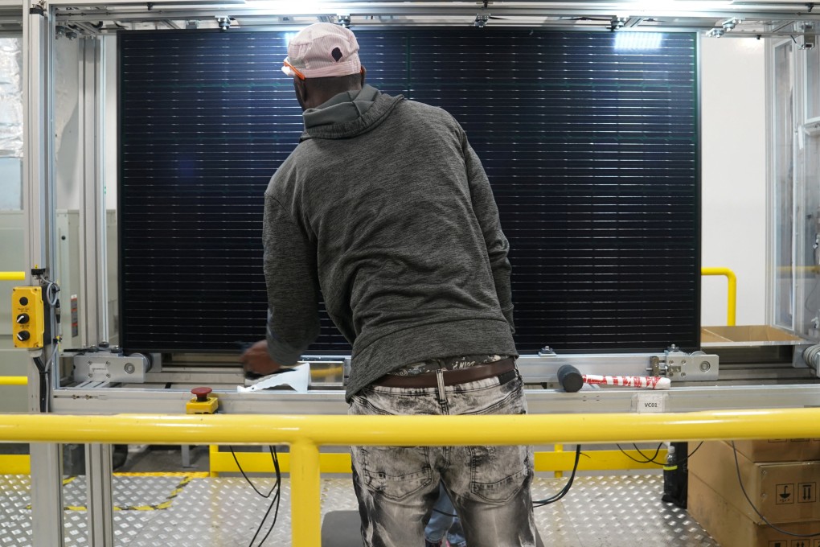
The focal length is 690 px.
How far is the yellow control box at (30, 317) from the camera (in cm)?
261.5
